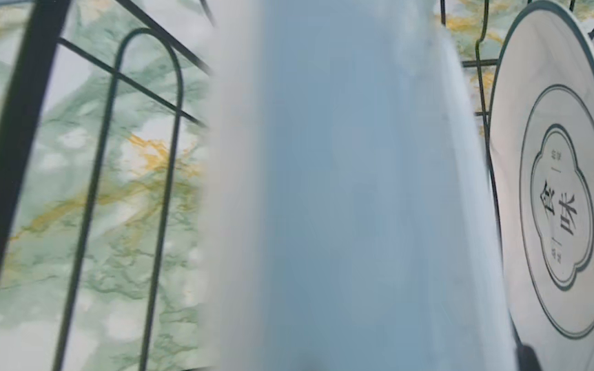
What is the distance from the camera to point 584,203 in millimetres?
169

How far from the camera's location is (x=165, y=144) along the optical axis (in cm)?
37.7

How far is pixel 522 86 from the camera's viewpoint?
0.222m

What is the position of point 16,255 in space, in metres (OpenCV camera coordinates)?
(-0.163, 0.036, 0.382)

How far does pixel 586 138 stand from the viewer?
0.161 m

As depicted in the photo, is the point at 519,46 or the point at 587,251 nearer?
the point at 587,251

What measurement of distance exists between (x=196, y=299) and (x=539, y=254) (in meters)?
0.218

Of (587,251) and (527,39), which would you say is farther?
(527,39)

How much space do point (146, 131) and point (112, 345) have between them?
128 mm

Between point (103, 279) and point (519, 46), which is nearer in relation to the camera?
point (519, 46)

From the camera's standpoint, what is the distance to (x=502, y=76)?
0.244 m

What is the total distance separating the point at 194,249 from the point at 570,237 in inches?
9.60

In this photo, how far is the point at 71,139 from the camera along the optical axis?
395mm

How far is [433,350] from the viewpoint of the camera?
8.1 centimetres

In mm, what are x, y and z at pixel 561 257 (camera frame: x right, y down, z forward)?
(120, 34, 195)

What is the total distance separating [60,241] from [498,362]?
0.346m

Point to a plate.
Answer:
[338, 138]

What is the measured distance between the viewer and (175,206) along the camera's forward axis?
363 mm
